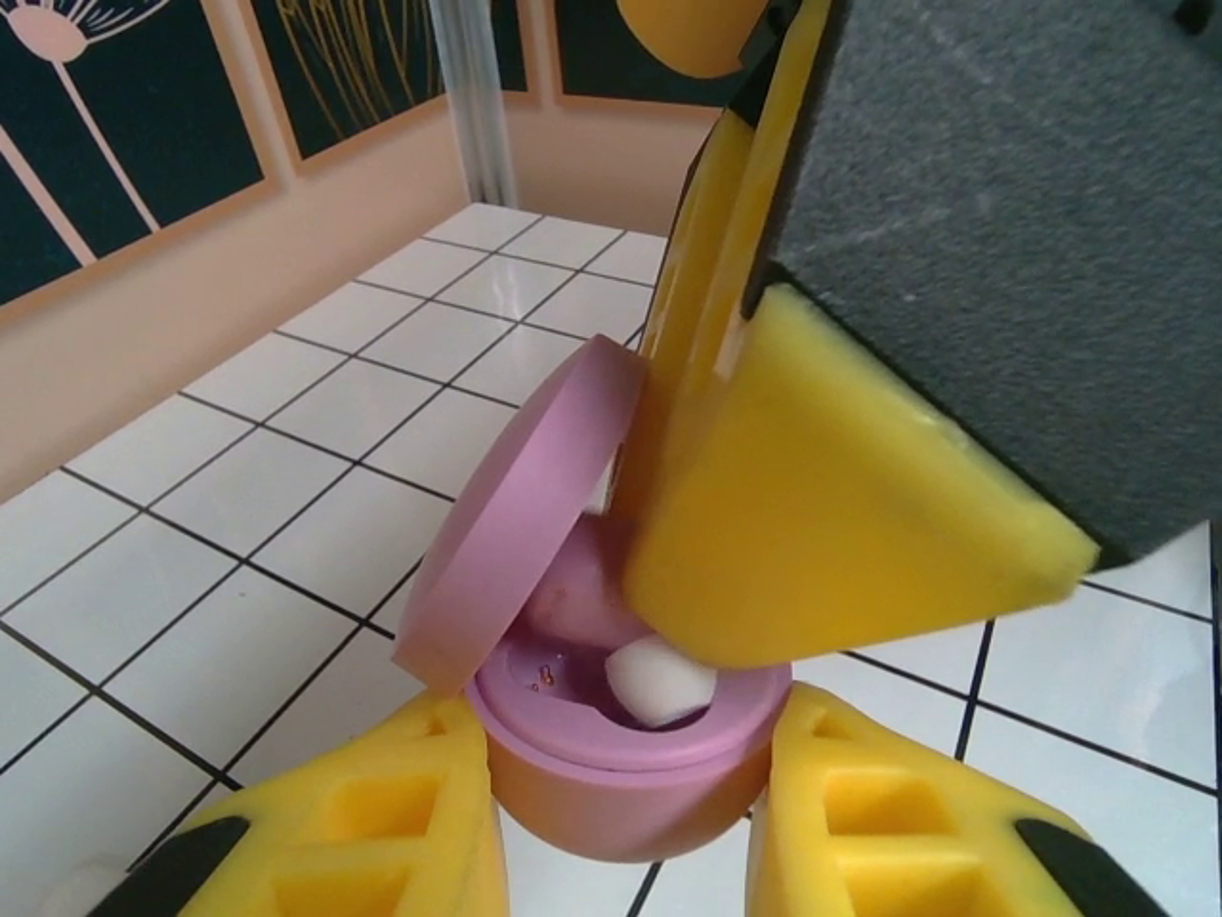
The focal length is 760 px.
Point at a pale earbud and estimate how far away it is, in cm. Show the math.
Position in the image: (659, 681)
Opposite edges: (607, 657), (699, 708)
Size in the image = sqrt((699 - 607)^2 + (708 - 657)^2) = 105 px
Physical size ≈ 1.1 cm
Depth = focal length * physical size / size in the image = 760 * 1.1 / 105 = 8.0 cm
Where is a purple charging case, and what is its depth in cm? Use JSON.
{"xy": [512, 554], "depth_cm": 7.0}
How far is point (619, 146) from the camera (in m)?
0.783
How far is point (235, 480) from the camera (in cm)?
51.5
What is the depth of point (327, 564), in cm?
45.2
